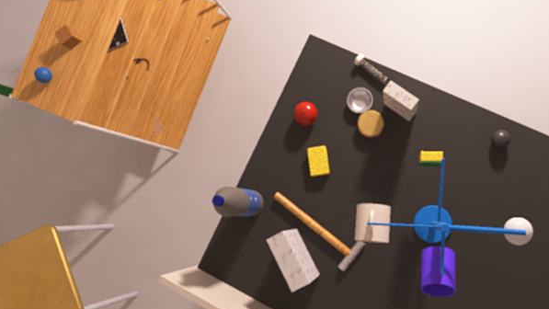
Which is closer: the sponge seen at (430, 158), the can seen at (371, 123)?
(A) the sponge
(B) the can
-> (A)
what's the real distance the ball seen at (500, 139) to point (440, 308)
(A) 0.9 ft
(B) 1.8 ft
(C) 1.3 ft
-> (B)
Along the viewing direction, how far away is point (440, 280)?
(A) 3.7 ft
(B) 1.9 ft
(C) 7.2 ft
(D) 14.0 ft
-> (A)
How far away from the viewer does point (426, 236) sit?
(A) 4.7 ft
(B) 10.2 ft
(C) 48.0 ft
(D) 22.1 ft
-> (A)
